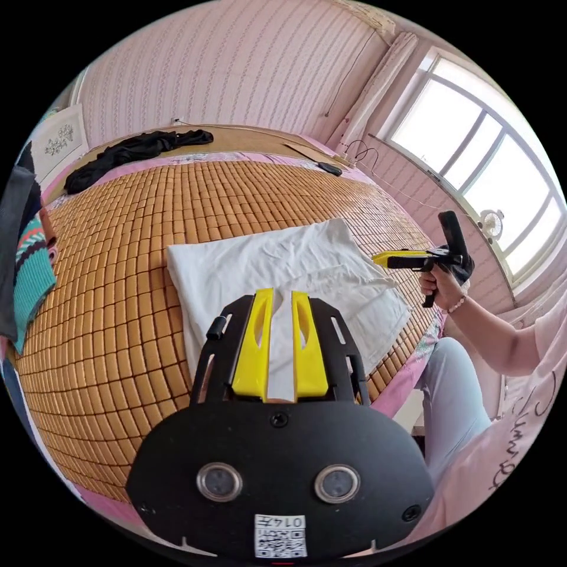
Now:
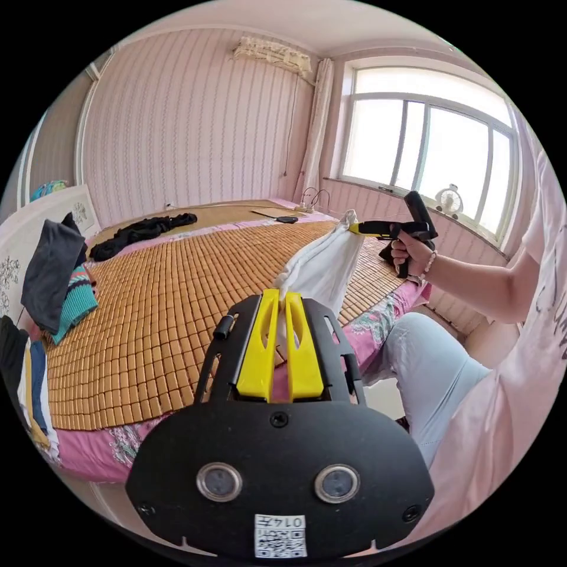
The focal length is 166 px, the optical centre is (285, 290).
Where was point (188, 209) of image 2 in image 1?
[202, 126]
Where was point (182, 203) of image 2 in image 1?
[195, 119]
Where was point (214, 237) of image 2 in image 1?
[240, 168]
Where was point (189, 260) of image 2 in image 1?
[203, 201]
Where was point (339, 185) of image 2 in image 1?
[385, 148]
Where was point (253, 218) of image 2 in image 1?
[288, 154]
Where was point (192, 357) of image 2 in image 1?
hidden
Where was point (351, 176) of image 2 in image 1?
[400, 145]
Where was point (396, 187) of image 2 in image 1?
[444, 179]
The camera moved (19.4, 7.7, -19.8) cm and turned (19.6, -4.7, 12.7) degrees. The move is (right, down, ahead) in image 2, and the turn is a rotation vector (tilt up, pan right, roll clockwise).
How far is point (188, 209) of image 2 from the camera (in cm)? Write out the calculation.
Same point in image 1: (202, 126)
Lens distortion: too large to triangulate
Depth: about 138.4 cm
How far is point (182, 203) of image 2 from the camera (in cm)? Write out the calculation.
Same point in image 1: (195, 119)
Lens distortion: too large to triangulate
Depth: about 146.9 cm
